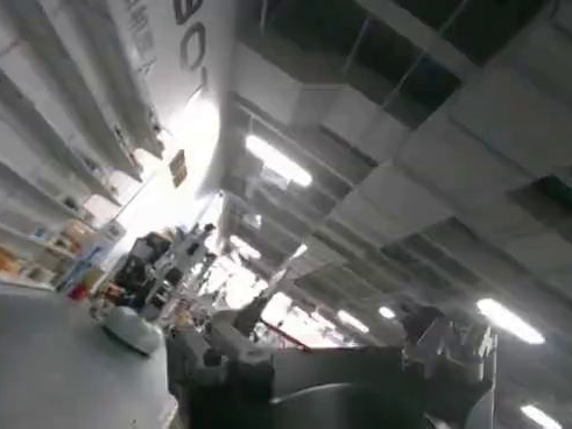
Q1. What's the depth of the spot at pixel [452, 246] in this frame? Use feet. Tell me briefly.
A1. I'd estimate 18.7 ft.

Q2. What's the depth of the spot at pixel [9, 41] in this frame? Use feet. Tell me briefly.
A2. I'd estimate 6.7 ft.

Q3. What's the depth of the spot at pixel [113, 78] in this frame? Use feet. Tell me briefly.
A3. I'd estimate 9.8 ft.

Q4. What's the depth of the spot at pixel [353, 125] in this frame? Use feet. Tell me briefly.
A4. I'd estimate 17.3 ft.

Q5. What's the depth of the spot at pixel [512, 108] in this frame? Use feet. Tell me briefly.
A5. I'd estimate 9.1 ft.

